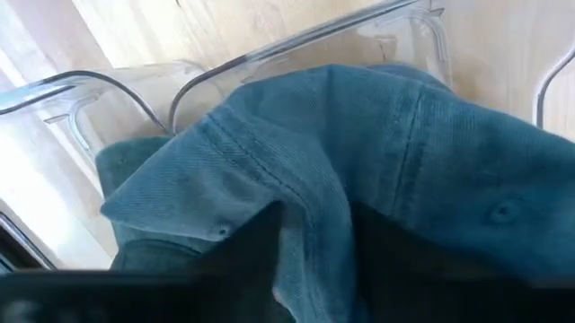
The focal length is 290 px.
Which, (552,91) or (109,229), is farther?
(109,229)

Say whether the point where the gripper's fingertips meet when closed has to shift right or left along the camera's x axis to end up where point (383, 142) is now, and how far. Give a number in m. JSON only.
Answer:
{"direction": "right", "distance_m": 0.024}

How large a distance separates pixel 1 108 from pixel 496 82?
420 millimetres

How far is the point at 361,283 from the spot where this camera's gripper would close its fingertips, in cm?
2.8

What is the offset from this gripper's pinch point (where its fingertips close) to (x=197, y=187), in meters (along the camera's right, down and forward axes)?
(-0.045, -0.011, 0.001)

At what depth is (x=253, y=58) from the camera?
0.22 m

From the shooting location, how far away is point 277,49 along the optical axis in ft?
0.71

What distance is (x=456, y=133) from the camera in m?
0.10

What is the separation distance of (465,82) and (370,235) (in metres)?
0.19

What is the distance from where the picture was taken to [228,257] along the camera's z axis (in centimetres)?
6.3

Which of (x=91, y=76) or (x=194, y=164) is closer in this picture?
(x=194, y=164)

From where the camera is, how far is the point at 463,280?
5.1 cm

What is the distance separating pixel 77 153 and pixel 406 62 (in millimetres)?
305

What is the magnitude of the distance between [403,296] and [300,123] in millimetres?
67

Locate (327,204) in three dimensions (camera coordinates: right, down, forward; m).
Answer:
(0.012, 0.013, 0.097)

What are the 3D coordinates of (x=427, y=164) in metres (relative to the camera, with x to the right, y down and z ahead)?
(0.048, 0.000, 0.102)

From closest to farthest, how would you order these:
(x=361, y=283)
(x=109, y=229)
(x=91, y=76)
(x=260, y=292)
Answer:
(x=260, y=292) < (x=361, y=283) < (x=91, y=76) < (x=109, y=229)

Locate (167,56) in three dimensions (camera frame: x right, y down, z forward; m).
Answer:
(-0.097, -0.086, 0.228)

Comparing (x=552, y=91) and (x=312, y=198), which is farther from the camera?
(x=552, y=91)

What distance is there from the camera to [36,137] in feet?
0.90

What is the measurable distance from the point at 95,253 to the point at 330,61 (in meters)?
0.34

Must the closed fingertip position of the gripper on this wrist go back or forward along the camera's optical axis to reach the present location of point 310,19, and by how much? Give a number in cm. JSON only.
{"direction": "forward", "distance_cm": 9.7}

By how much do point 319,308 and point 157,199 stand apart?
0.237 feet

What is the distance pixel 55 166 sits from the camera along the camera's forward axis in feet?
0.95

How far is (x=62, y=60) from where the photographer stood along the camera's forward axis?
0.780ft

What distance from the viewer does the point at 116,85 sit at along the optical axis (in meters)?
0.24

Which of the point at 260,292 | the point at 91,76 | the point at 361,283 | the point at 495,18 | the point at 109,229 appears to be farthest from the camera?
the point at 109,229
